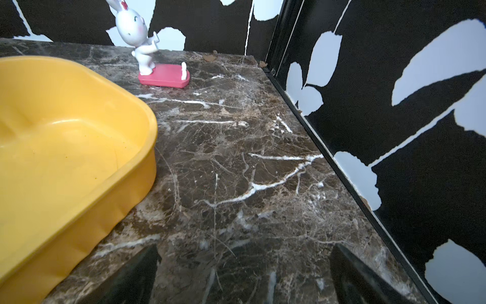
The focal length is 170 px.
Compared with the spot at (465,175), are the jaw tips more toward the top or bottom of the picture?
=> bottom
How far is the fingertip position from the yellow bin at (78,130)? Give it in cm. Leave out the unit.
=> 22.3
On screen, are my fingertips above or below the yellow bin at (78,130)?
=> below
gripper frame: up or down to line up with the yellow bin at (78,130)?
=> up
